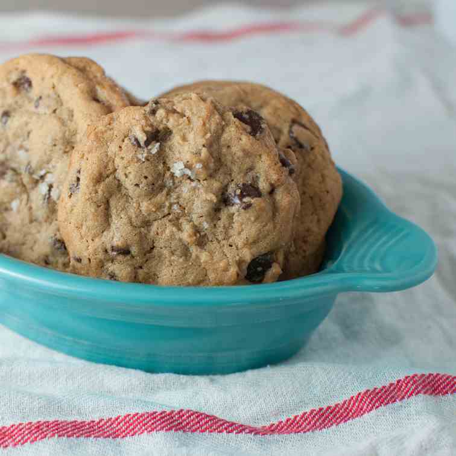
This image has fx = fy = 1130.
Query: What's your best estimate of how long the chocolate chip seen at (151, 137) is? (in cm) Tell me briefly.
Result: Taking its longest dimension, the chocolate chip seen at (151, 137) measures about 1.4 cm.
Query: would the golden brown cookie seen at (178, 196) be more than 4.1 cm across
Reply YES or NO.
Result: YES.
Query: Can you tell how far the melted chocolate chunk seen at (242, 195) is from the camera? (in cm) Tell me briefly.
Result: The z-distance from the camera to the melted chocolate chunk seen at (242, 195) is 38.4 cm.
